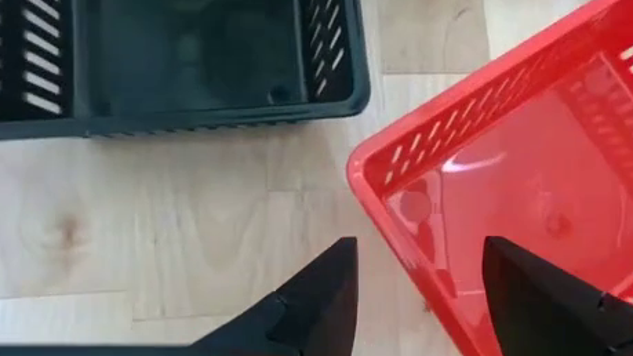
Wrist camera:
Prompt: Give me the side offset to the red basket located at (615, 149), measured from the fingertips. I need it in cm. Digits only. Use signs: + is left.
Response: -9

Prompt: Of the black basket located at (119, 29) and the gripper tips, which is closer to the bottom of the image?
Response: the gripper tips

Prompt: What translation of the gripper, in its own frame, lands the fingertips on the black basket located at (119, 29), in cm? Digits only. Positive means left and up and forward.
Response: 10, 5, 7

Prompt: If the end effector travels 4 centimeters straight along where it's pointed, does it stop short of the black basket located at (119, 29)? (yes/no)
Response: yes

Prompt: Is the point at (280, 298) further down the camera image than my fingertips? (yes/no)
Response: yes

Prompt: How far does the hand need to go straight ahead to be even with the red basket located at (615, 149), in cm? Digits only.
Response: 9

